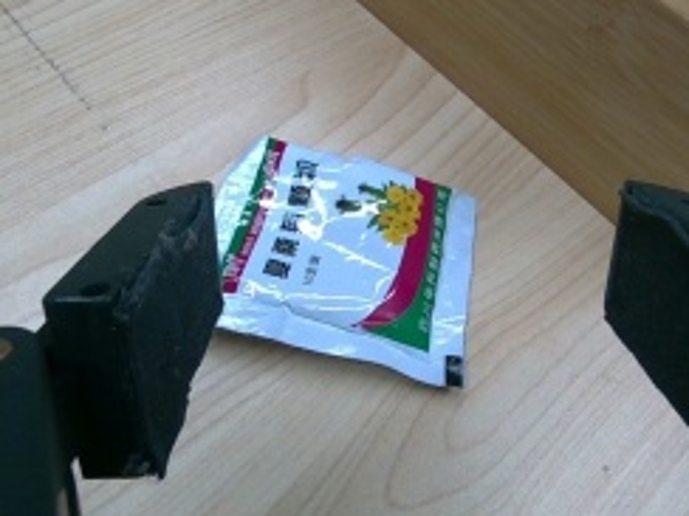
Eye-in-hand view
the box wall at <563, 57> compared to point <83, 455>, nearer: Point <83, 455>.
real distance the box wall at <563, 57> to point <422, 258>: 76 mm.
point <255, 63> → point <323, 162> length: 59 mm.
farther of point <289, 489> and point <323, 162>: Point <323, 162>.
